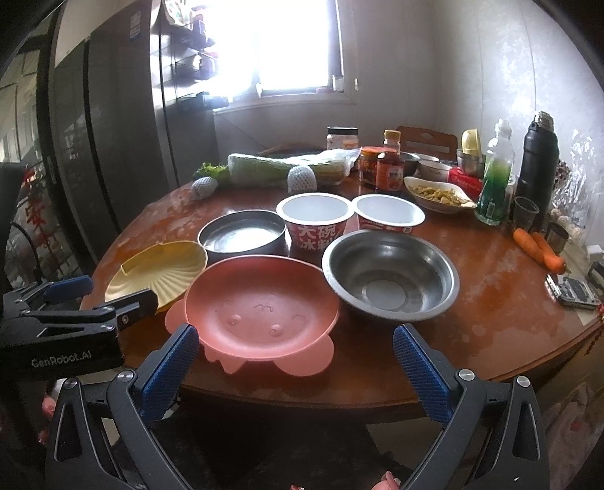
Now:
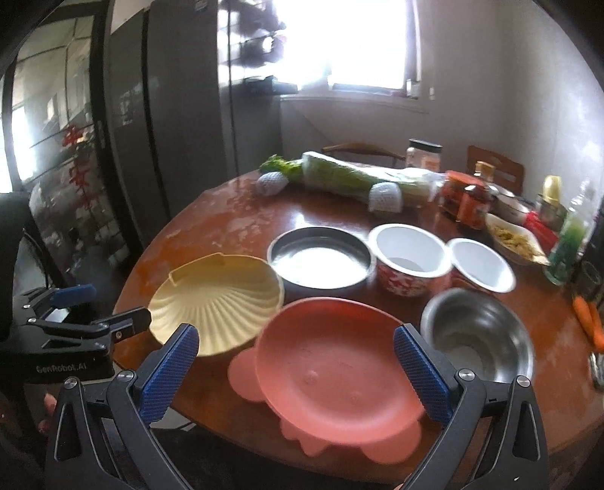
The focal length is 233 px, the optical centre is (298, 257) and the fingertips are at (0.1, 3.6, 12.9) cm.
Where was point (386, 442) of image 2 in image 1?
[297, 355]
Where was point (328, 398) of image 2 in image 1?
[250, 332]
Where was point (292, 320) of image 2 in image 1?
[214, 277]
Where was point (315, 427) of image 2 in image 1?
[235, 350]
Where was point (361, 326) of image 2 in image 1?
[275, 274]
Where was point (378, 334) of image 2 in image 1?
[290, 277]
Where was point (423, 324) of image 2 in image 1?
[324, 260]
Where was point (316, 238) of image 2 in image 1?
[241, 221]
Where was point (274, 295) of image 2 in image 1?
[203, 264]
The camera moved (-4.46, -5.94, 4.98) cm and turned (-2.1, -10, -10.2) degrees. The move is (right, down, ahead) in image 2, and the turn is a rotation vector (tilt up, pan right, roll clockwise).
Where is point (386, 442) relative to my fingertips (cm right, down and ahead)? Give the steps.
Match in image 1: (297, 355)
Lens distortion: too large to triangulate
Depth ~ 11.5 cm
Right of the camera ~ 6.1 cm
Down from the camera ~ 12.9 cm
Offset = (right, down, depth) - fingertips = (6.1, 12.9, 11.5) - (0.1, 3.6, 12.9) = (6.0, 9.3, -1.4) cm
Would closing now pinch that exact spot? no
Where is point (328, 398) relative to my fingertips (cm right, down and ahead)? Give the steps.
Match in image 1: (250, 332)
Lens distortion: too large to triangulate
Depth ~ 16.8 cm
Right of the camera ~ 2.5 cm
Down from the camera ~ 11.8 cm
Offset = (right, down, depth) - fingertips = (2.5, 11.8, 16.8) - (0.1, 3.6, 12.9) = (2.4, 8.2, 3.9) cm
Would closing now pinch that exact spot? no
